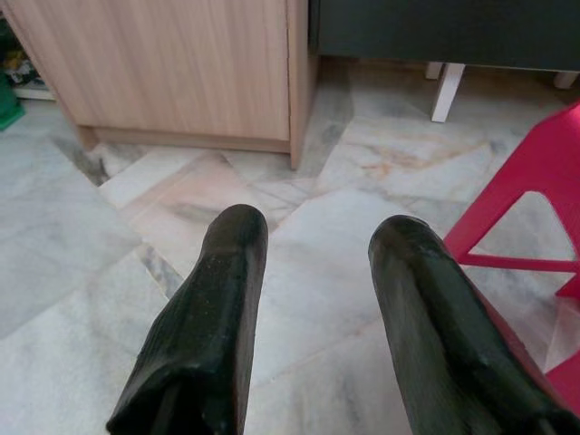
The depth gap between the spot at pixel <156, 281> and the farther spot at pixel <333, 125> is 329 mm.
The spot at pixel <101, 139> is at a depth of 1007 mm.
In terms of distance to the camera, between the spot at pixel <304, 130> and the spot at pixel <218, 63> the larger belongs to the spot at pixel <304, 130>.
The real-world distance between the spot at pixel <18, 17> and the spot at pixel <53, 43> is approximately 66 mm.
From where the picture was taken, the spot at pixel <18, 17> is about 733 mm away.
